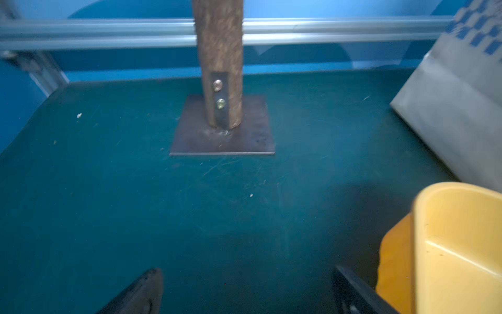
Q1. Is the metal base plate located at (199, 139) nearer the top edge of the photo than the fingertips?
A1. Yes

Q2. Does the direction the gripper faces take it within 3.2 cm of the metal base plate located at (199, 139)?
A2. No

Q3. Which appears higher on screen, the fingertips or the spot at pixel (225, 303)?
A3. The fingertips

